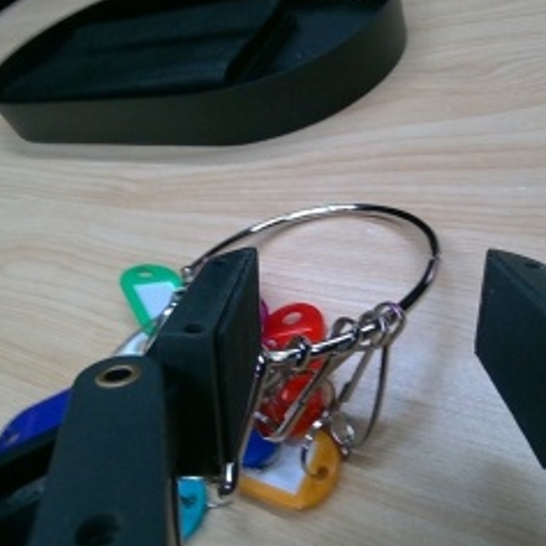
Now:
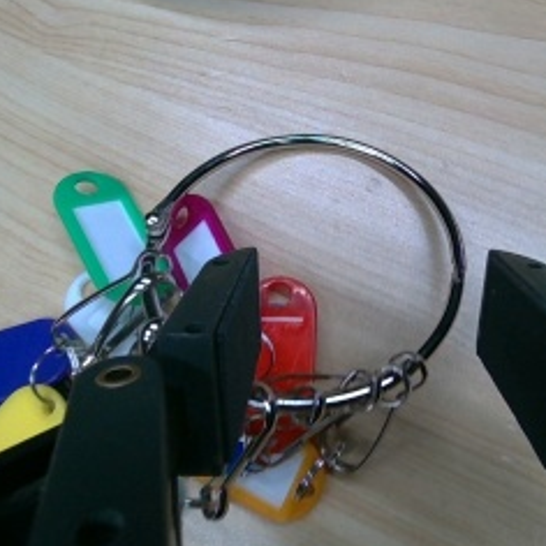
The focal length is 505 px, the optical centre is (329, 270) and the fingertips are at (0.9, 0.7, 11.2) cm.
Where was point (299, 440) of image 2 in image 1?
[310, 430]
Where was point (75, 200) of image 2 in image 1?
[135, 280]
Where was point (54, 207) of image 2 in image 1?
[121, 293]
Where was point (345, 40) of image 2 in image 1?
[340, 150]
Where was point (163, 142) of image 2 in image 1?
[205, 241]
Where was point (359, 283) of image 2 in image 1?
[363, 301]
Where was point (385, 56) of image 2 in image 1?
[370, 152]
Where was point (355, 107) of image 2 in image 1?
[350, 186]
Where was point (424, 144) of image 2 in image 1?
[407, 196]
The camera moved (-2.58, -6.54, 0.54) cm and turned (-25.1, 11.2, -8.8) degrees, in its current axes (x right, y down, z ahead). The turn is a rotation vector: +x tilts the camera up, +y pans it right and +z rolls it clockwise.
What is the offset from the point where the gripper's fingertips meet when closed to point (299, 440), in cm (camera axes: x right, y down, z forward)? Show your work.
Same point in image 1: (310, 430)
Lens distortion: small
Corrected for the turn = (310, 430) rotated by (25.1, -11.2, 8.8) degrees = (203, 192)
Parallax in y = 192 − 440 = -248 px
Pixels from centre = 192 − 270 = -78 px
Depth = (focal length × move down − pixels from centre × move ahead) / parallax = (505 × (-6.54) − (-78) × 0.54) / (-248) = (-3302.7 − (-42.12)) / (-248) = -3260.58 / (-248) = 13.1 cm
Right of the camera = (x − centre x) × depth / focal length = (299 − 329) × 13.1 / 505 = -0.8 cm
Down from the camera = (y − centre y) × depth / focal length = (440 − 270) × 13.1 / 505 = 4.4 cm
From the fingertips = (right, down, depth) − fingertips = (-0.8, 4.4, 13.1) − (0.9, 0.7, 11.2) = (-1.7, 3.7, 1.9) cm
Between the fingers? no
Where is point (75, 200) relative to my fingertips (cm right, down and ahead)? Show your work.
Same point in image 1: (135, 280)
Lens distortion: small
Corrected for the turn = (135, 280) rotated by (25.1, -11.2, 8.8) degrees = (-2, -15)
Parallax in y = -15 − 200 = -215 px
Pixels from centre = -15 − 270 = -285 px
Depth = (focal length × move down − pixels from centre × move ahead) / parallax = (505 × (-6.54) − (-285) × 0.54) / (-215) = (-3302.7 − (-153.9)) / (-215) = -3148.8 / (-215) = 14.6 cm
Right of the camera = (x − centre x) × depth / focal length = (75 − 329) × 14.6 / 505 = -7.3 cm
Down from the camera = (y − centre y) × depth / focal length = (200 − 270) × 14.6 / 505 = -2.0 cm
From the fingertips = (right, down, depth) − fingertips = (-7.3, -2.0, 14.6) − (0.9, 0.7, 11.2) = (-8.2, -2.7, 3.4) cm
Between the fingers? no
